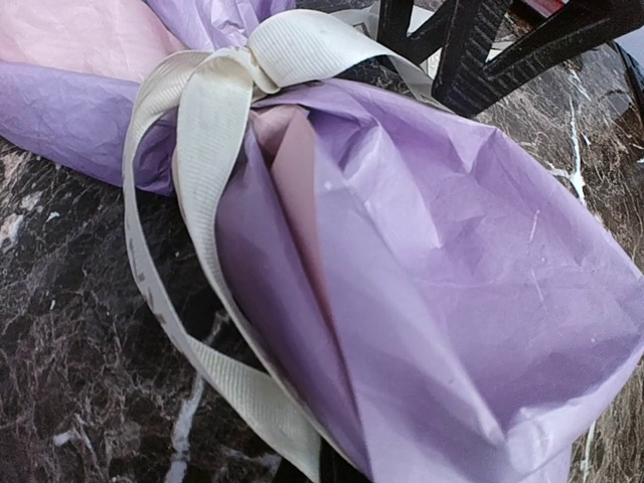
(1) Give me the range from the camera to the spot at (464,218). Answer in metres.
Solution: 0.092 metres
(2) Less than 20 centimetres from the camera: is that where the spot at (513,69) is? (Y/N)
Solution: Y
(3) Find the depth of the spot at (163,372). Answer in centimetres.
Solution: 9.5 centimetres
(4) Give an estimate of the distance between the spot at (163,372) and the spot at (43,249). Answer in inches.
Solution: 2.6 inches
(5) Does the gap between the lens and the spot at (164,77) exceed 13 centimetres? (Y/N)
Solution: N
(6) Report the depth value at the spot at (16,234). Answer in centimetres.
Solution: 10.1 centimetres
